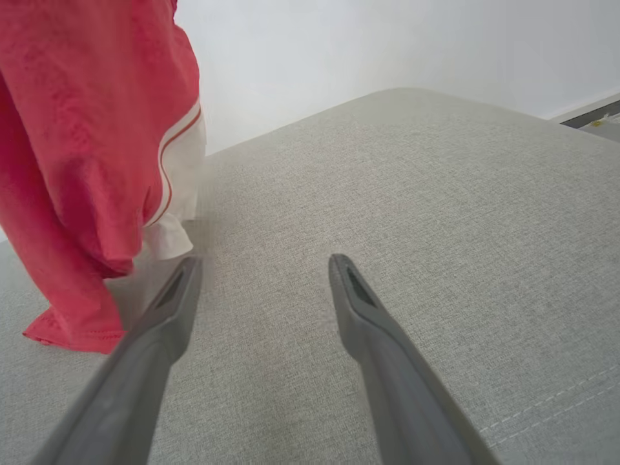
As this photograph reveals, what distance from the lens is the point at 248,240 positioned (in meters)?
0.269

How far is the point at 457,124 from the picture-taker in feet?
1.198

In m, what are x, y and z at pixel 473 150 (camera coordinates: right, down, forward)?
(0.150, -0.075, 0.310)

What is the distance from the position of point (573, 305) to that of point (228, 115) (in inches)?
24.54

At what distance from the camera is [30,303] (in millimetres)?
264

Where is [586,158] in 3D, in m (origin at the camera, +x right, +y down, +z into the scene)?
(0.222, -0.059, 0.273)

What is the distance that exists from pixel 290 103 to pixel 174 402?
0.619m

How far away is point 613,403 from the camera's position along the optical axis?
0.148 metres

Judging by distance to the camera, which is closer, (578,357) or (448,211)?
(578,357)

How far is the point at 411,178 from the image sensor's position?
0.959ft

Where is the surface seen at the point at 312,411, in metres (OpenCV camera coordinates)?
(0.001, 0.097, 0.165)

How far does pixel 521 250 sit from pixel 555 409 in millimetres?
99

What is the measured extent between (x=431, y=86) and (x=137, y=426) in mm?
826

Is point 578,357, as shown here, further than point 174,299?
Yes

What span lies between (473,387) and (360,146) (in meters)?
0.268

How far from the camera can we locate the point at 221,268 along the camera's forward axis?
0.250m

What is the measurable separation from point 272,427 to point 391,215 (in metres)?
0.177

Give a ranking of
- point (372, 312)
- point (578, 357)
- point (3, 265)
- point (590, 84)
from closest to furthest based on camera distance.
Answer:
point (372, 312) → point (578, 357) → point (3, 265) → point (590, 84)

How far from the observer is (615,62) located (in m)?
0.843

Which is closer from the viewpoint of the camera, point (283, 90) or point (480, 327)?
point (480, 327)

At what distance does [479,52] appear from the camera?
73.3 cm

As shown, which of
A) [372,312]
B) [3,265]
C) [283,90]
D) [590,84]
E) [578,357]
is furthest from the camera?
[590,84]

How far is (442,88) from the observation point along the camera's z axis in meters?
0.749
